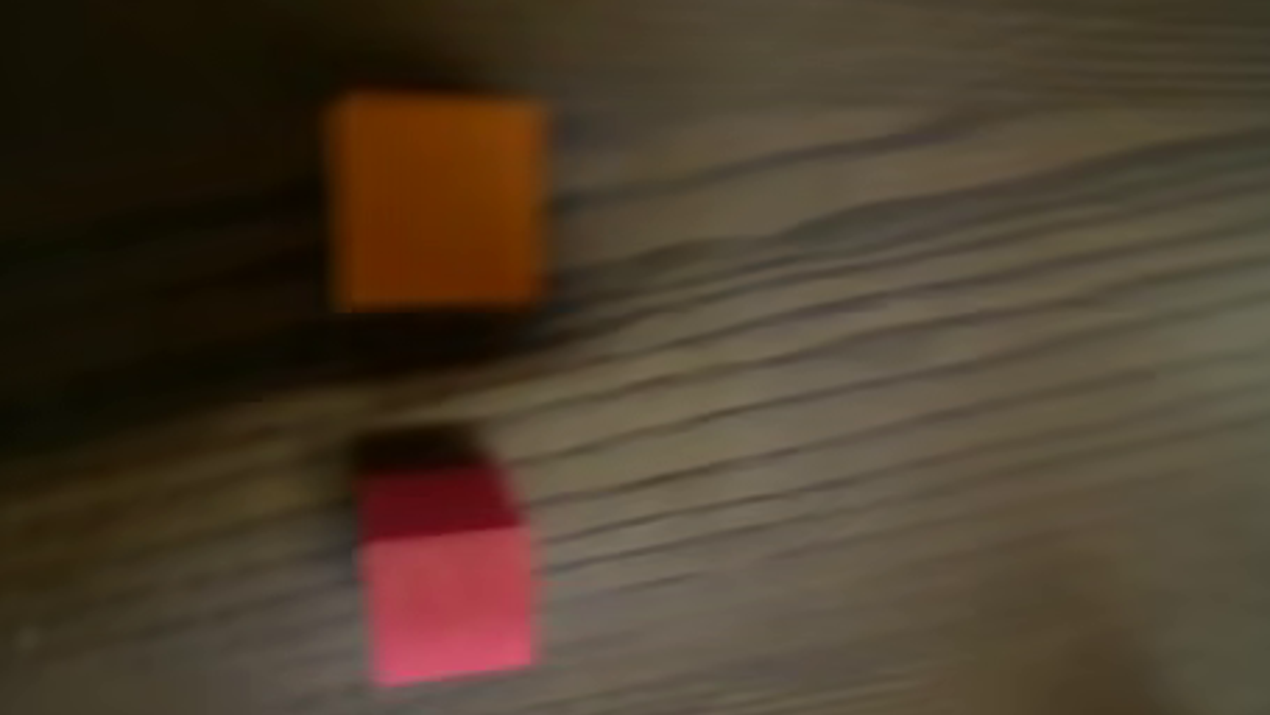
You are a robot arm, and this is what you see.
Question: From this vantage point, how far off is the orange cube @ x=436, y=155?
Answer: roughly 116 millimeters

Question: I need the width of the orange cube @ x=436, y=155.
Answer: roughly 27 millimeters

